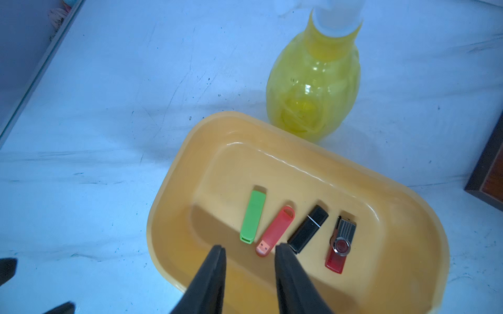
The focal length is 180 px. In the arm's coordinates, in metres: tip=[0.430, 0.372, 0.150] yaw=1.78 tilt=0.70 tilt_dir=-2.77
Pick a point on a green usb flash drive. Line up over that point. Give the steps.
Green usb flash drive: pixel (257, 197)
Where the gripper would land: (263, 222)
Gap right in the image ~ -0.006 m
Gap up in the image ~ 0.028 m
Image right, in the arm's axes = (cos(yaw), sin(yaw)) = (cos(1.78), sin(1.78)) = (-0.208, 0.978)
Image up, in the arm's axes = (-sin(yaw), cos(yaw)) = (-0.978, -0.208)
Move = gap right * image right + gap up * image up = -0.006 * (-0.208, 0.978) + 0.028 * (-0.978, -0.208) = (-0.026, -0.012) m
Target = tip + move = (0.430, 0.372) + (-0.026, -0.012) = (0.404, 0.360) m
Length of the move = sqrt((-0.026)**2 + (-0.012)**2) = 0.029 m
Lined up before the move (within 0.02 m)? 0.029 >= 0.02, so no
